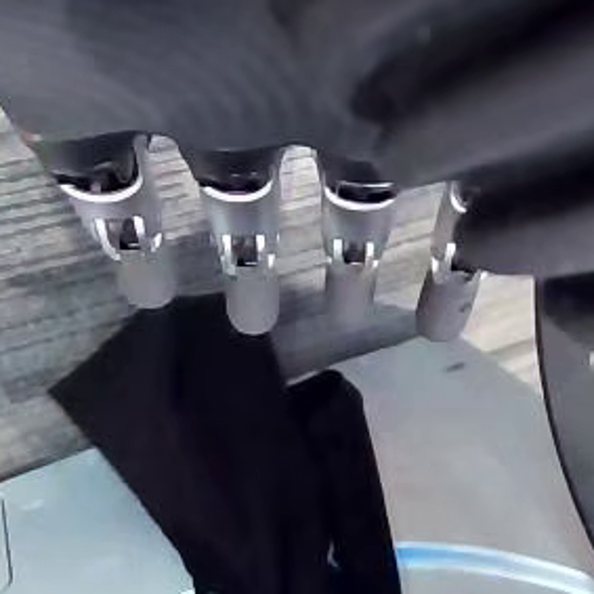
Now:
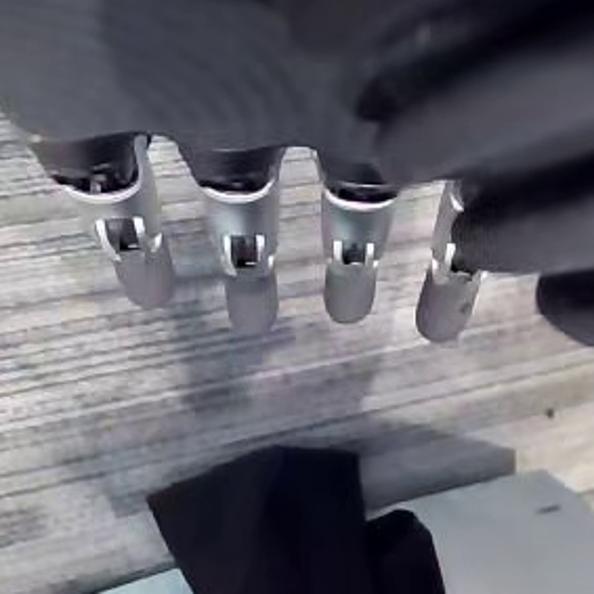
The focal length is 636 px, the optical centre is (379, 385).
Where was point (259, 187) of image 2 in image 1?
on the gripper
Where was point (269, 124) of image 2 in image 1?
on the gripper
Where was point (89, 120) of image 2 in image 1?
on the gripper
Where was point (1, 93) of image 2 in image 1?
on the gripper
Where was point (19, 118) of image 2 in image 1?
on the gripper
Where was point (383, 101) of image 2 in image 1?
on the gripper
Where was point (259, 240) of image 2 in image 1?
on the gripper
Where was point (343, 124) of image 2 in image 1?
on the gripper
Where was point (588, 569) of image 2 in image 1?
[497, 420]
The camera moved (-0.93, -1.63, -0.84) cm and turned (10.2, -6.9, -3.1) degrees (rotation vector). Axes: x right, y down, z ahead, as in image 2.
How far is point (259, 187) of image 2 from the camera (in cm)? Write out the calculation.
Match in image 1: it moves with the camera, so can't triangulate
Estimated depth ≈ 13.7 cm
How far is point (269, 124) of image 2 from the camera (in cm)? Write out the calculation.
Match in image 1: it moves with the camera, so can't triangulate
Estimated depth ≈ 7.5 cm
